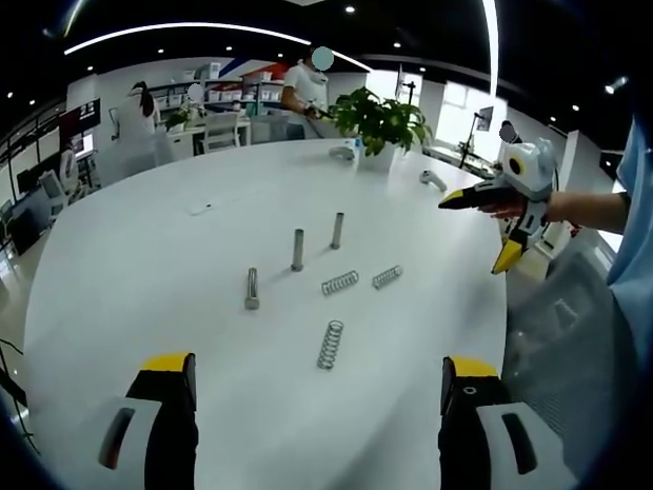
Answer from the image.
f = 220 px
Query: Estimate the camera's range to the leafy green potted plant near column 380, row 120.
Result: Maybe 69.1 cm.
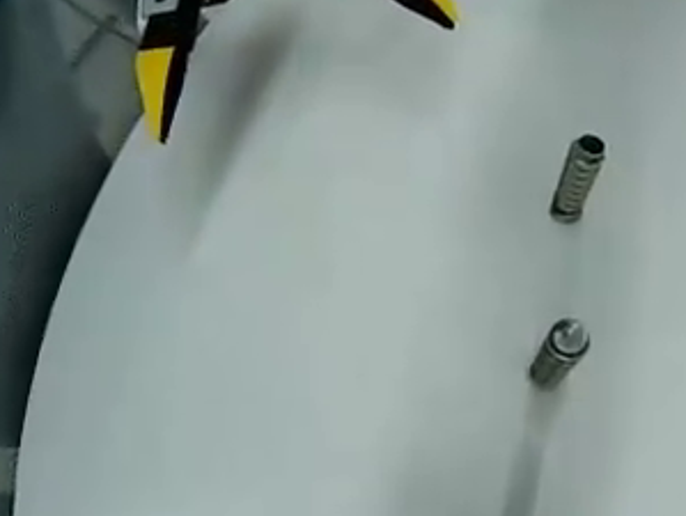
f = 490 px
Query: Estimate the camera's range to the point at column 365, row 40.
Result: Maybe 32.2 cm.
